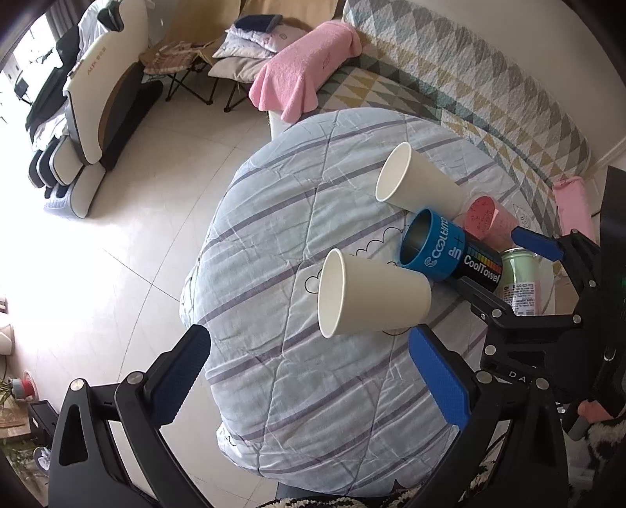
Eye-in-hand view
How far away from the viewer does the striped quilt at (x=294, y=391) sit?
0.204 meters
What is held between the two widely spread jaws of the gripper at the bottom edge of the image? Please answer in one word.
Nothing
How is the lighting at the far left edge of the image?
The far left edge is very bright and appears overexposed.
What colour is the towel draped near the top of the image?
The towel is pink.
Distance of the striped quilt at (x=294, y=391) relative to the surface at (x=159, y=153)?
1.412 meters
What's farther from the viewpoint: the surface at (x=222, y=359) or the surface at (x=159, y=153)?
The surface at (x=159, y=153)
